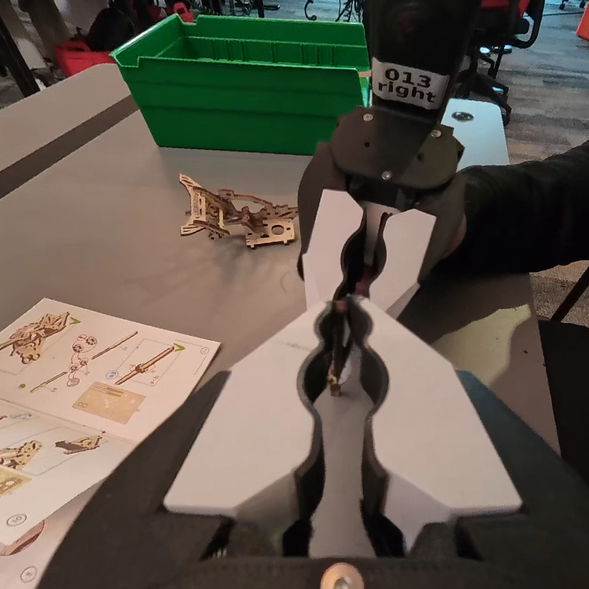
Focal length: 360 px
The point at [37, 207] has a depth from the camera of 44.9 centimeters.
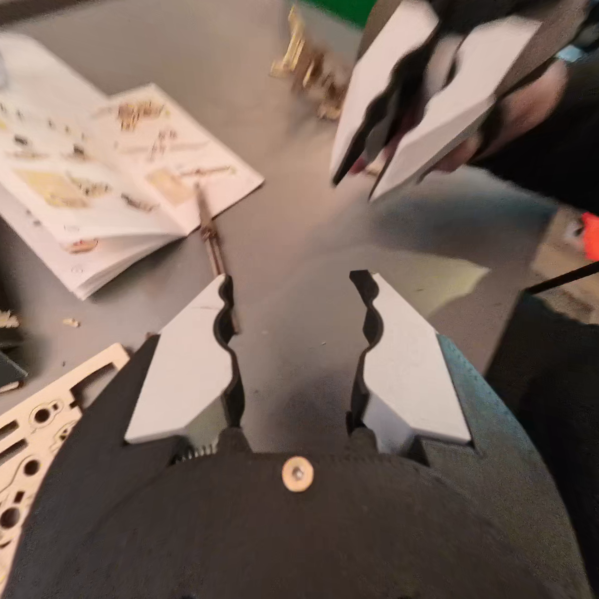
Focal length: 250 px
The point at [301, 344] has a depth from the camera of 19.1 centimeters.
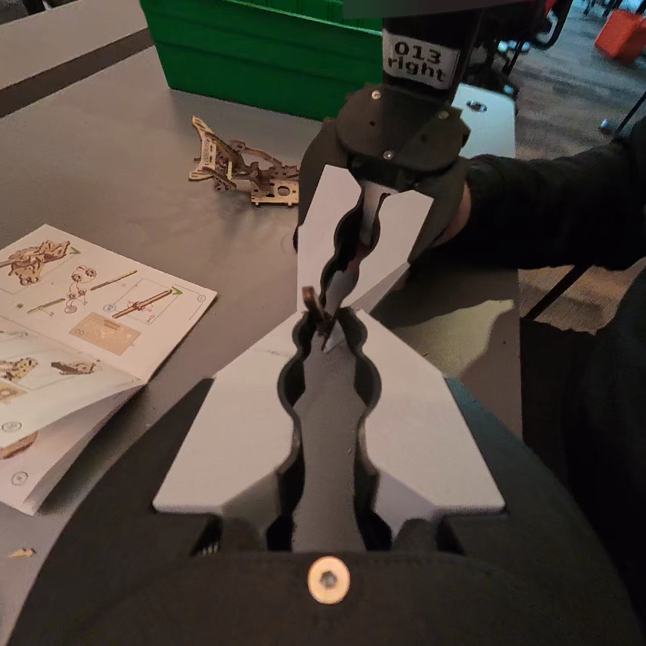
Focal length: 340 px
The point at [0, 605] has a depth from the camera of 15.1 centimeters.
